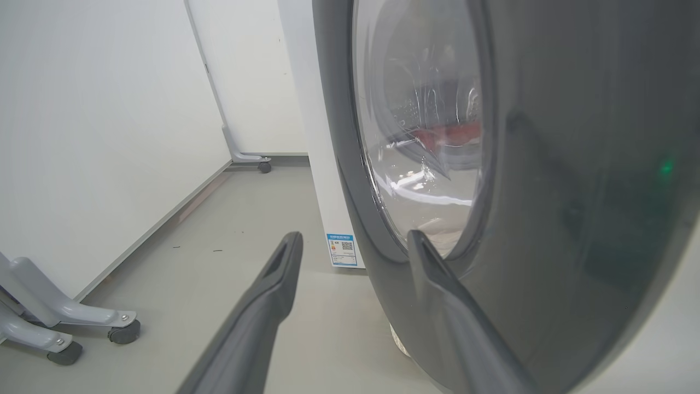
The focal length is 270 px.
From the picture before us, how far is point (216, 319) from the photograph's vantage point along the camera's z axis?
53.0 cm

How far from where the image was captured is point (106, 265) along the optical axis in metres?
0.632

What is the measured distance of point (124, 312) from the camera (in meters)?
0.500

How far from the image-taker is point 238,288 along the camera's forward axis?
1.945ft

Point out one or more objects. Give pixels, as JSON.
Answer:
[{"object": "blue sticker", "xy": [342, 250]}]

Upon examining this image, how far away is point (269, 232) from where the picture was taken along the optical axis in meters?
0.749
